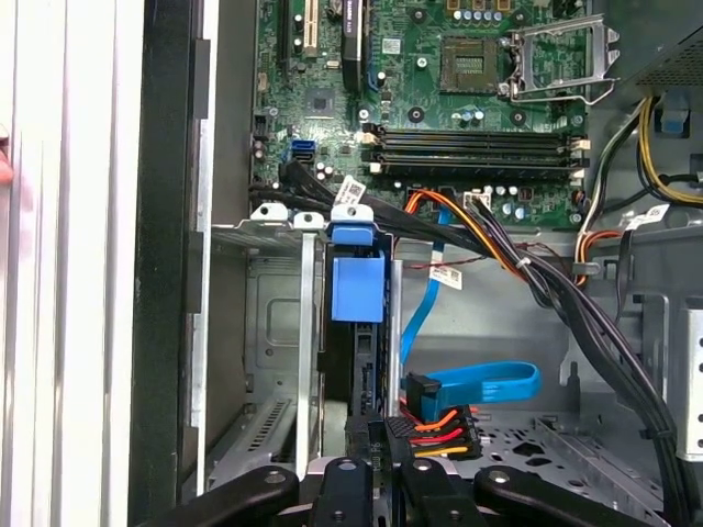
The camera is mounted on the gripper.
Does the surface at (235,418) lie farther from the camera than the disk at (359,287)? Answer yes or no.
Yes
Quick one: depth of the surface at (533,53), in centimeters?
I'd estimate 32.0 cm.
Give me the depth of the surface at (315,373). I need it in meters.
I'd say 0.186 m.
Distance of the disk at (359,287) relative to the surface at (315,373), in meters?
Straight line: 0.042 m.
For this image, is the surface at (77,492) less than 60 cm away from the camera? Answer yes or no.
Yes
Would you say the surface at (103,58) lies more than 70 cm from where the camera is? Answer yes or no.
No
